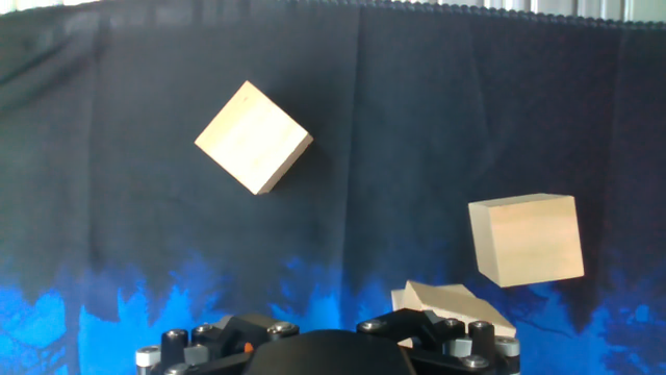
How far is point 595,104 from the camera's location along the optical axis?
0.395m

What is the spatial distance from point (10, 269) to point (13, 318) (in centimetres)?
4.3

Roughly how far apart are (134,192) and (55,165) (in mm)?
71

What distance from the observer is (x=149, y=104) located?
0.403m

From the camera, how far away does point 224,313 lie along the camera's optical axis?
1.332 ft

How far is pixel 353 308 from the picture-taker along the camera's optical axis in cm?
40.4

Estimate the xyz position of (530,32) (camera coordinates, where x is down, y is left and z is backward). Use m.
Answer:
(-0.126, -0.162, -0.395)

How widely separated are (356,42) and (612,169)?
0.787 ft

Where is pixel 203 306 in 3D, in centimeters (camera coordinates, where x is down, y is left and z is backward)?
(10.6, 11.4, -40.6)

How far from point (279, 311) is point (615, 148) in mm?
316

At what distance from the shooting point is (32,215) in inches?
15.99

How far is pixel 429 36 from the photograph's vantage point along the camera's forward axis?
15.63 inches

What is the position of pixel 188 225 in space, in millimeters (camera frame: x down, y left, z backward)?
(36, 127, -405)

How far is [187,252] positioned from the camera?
40.5cm

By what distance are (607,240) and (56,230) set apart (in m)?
0.468

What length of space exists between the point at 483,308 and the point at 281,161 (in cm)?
16.9

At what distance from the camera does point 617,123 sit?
39.5 centimetres

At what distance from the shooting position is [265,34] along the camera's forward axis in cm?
40.0
